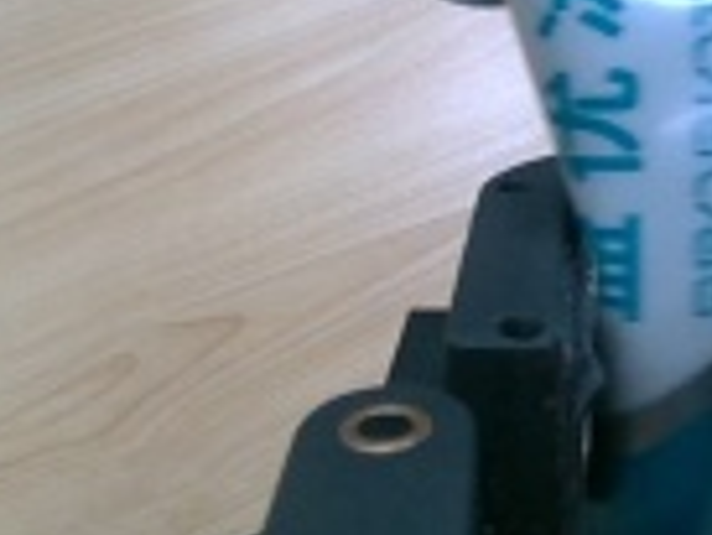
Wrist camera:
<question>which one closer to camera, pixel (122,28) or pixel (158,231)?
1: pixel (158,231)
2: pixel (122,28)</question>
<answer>1</answer>
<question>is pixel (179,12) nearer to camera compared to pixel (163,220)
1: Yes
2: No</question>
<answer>2</answer>
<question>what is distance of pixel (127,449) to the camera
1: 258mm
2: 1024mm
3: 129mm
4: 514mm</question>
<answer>1</answer>
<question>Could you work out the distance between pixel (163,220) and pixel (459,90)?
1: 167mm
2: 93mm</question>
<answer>2</answer>
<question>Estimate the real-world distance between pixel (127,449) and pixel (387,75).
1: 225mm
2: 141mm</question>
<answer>2</answer>
